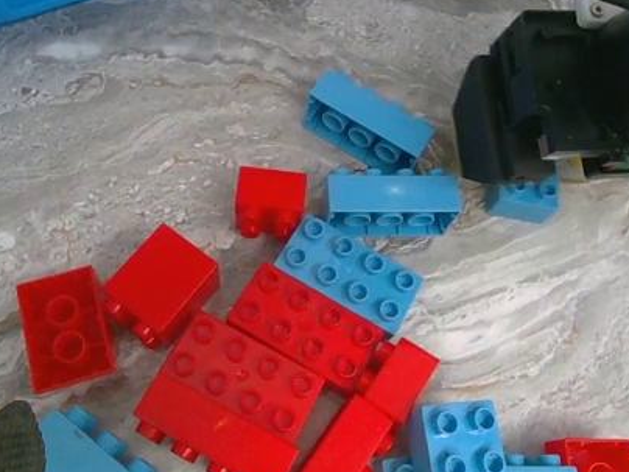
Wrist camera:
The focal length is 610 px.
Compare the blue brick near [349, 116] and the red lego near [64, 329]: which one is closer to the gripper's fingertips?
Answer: The red lego
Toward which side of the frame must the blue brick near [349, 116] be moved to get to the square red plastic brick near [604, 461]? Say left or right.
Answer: Right
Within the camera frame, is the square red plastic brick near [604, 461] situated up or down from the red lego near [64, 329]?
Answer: Down
